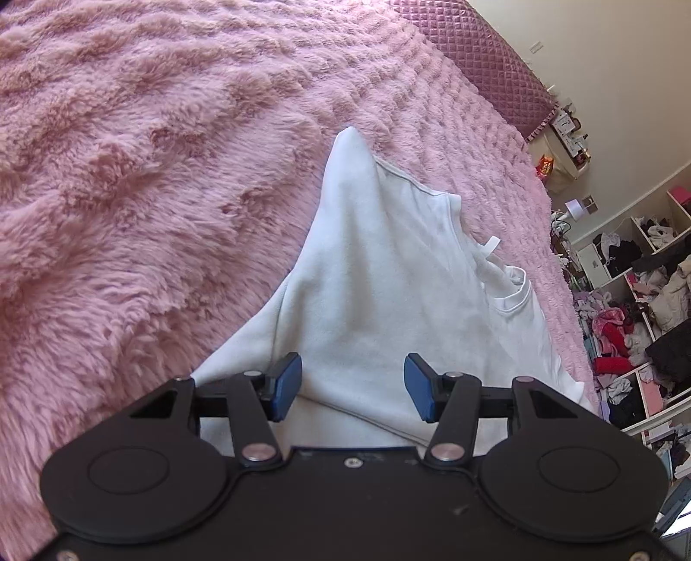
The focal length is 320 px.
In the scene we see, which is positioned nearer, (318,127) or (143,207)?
(143,207)

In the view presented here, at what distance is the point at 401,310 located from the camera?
0.216m

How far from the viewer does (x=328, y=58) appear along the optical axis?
431 millimetres

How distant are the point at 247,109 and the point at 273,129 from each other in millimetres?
30

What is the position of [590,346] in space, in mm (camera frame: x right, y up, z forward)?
(1662, -453, 1788)

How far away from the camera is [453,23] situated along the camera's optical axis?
1.209 m

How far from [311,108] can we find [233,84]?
0.102 meters

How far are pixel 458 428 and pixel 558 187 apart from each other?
2239 mm

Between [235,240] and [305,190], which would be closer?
[235,240]

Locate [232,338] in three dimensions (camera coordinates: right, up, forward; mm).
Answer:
(-60, -28, 151)

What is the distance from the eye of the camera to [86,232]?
0.378 feet

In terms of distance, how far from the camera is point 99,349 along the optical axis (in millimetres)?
101

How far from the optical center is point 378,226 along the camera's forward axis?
9.22 inches

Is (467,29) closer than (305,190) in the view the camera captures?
No

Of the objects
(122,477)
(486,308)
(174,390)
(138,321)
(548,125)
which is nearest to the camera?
(122,477)

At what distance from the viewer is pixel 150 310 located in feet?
0.405

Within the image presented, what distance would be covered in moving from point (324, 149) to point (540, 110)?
6.096 feet

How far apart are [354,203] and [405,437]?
165 mm

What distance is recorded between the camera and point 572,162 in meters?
1.670

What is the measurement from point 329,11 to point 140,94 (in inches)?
35.96

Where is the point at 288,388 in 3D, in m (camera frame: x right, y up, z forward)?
(-0.024, -0.039, 0.113)

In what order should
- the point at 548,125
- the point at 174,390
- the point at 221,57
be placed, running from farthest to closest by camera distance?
the point at 548,125 → the point at 221,57 → the point at 174,390

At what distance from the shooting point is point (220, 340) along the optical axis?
0.150m
